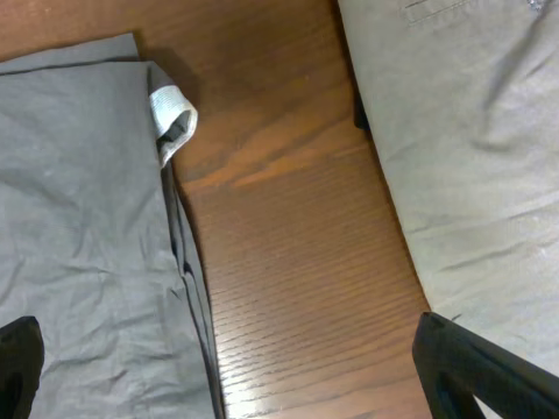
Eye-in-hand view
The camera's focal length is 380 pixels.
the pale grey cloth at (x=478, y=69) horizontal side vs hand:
right
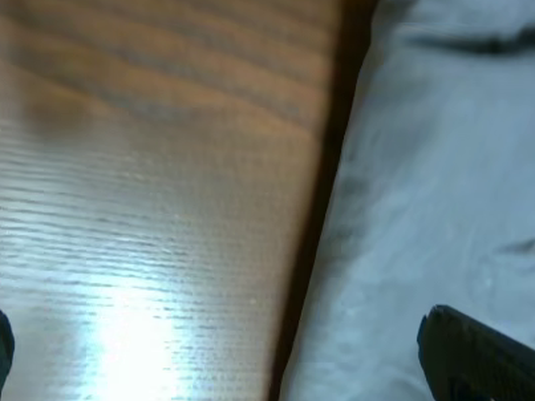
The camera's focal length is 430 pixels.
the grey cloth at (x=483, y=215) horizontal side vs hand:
right
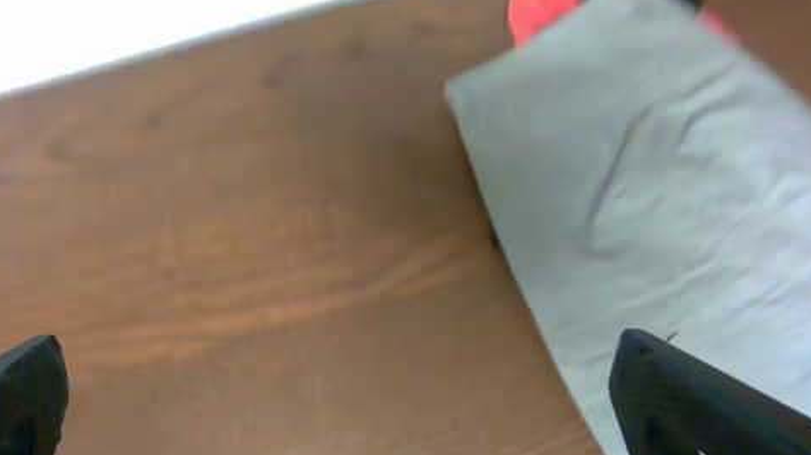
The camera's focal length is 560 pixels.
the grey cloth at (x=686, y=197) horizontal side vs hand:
right
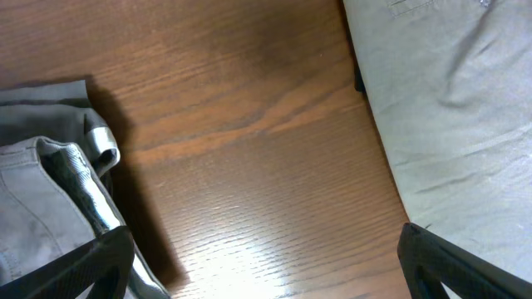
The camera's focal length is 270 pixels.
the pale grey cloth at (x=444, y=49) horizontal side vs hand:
right
